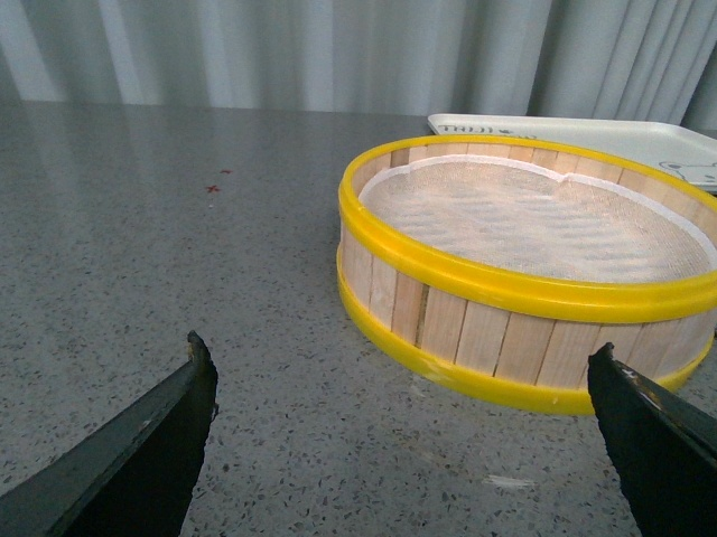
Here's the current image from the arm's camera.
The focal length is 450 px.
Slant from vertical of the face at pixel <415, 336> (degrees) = 2
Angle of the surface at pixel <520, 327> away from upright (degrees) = 1
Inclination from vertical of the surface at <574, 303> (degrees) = 22
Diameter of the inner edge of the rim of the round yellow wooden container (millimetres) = 214
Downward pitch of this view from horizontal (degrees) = 31
